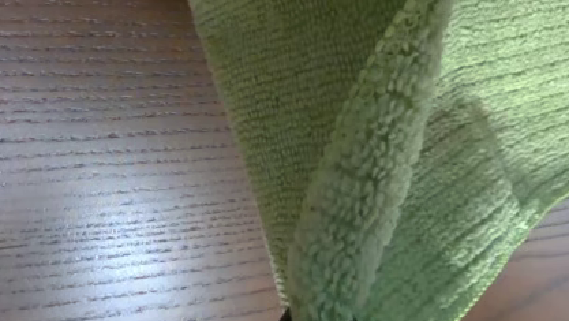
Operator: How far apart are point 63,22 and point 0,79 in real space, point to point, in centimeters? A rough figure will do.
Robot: Around 2 centimeters.
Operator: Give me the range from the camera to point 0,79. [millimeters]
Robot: Around 126 millimeters.
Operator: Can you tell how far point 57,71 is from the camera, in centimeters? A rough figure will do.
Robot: Around 13 centimeters.
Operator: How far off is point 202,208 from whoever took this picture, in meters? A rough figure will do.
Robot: Around 0.16 meters.
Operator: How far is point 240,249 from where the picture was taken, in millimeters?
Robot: Around 174 millimeters.
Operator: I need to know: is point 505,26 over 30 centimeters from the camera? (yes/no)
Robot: No.
